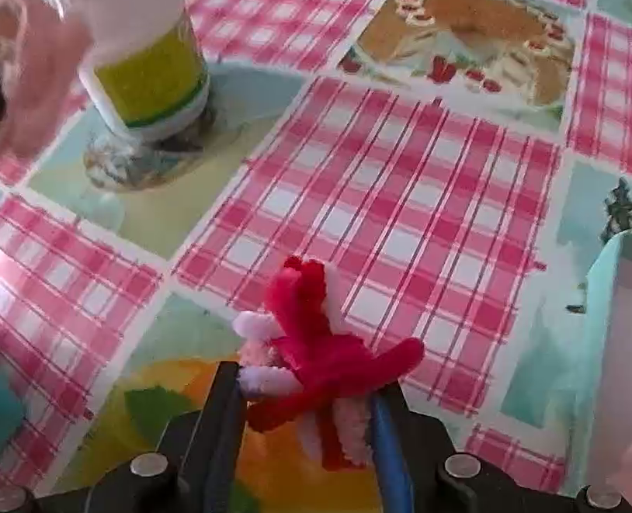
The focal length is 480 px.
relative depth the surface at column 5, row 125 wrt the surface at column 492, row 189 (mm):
-90
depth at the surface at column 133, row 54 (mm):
172
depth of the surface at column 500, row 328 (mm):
152
